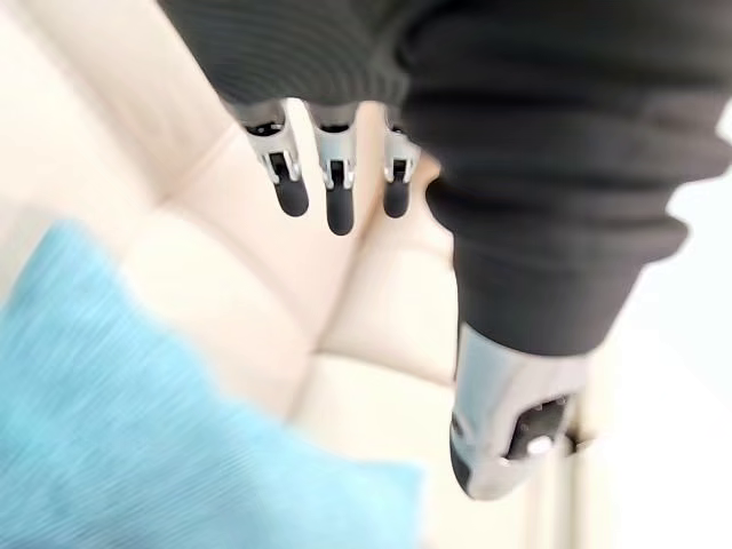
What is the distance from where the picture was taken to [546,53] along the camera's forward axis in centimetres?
4.9

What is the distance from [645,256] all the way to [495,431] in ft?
0.175

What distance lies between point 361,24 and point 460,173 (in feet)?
0.097

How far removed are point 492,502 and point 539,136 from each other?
49.4 cm

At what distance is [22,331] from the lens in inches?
5.97

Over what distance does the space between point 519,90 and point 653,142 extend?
21 mm

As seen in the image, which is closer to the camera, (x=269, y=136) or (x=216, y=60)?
(x=216, y=60)

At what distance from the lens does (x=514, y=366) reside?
0.074m

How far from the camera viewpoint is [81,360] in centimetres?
16.2

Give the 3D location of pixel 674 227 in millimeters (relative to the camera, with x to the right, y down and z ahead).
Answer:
(51, -10, 60)

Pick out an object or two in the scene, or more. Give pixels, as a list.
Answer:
- cushion (150, 435)

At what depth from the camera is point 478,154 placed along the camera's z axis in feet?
0.202

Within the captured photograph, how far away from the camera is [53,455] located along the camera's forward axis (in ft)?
0.501

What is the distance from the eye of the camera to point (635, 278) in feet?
0.209

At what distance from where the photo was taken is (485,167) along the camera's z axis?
0.205ft

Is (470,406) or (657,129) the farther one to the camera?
(470,406)

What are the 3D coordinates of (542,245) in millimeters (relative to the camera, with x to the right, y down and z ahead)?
(30, -7, 64)

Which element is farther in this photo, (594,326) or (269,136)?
(269,136)
